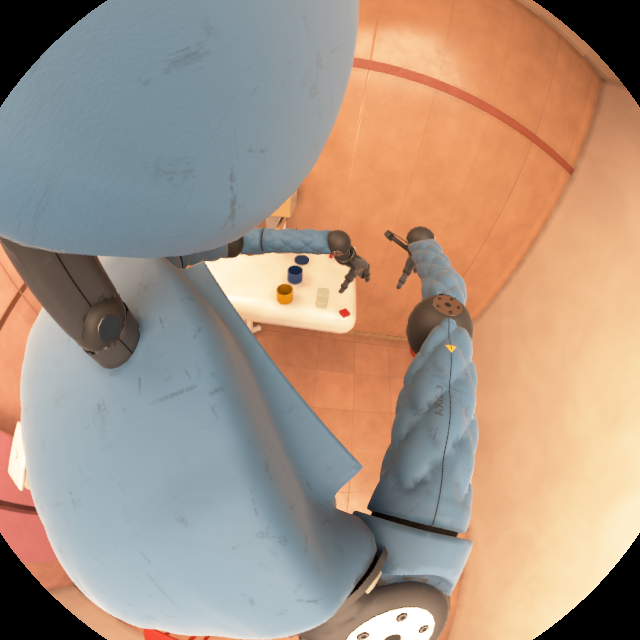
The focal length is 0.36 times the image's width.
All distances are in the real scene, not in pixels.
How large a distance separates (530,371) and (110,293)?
1.720 metres

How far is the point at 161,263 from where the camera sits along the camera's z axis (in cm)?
14.8

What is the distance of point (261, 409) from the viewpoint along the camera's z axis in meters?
0.138

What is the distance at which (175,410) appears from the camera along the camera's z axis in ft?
0.288

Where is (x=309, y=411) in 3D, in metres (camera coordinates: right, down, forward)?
(-0.008, 0.071, 0.171)

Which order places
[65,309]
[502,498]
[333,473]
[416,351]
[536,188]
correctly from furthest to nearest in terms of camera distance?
[502,498] → [536,188] → [416,351] → [333,473] → [65,309]

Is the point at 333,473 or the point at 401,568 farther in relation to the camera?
the point at 333,473

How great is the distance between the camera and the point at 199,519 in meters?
0.060

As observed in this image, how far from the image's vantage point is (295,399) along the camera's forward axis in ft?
0.578

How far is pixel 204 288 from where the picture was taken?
0.236 m

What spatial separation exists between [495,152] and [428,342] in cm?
123.4

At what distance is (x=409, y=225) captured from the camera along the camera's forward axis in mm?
1145

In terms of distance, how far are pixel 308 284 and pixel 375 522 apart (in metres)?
0.950

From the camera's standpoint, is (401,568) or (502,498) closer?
(401,568)

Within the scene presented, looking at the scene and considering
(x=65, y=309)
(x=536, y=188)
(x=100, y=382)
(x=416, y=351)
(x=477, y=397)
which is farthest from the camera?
(x=477, y=397)

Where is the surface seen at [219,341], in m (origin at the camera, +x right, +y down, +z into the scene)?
(-0.058, 0.012, 0.124)

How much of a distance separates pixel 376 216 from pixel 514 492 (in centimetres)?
190.4

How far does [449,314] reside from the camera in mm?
240

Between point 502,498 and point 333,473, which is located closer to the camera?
point 333,473

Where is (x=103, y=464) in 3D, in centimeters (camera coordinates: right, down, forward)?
(-10.5, 7.0, 6.1)

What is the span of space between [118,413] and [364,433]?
1.653 m

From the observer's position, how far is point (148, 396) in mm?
88

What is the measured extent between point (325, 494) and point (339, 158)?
3.854ft
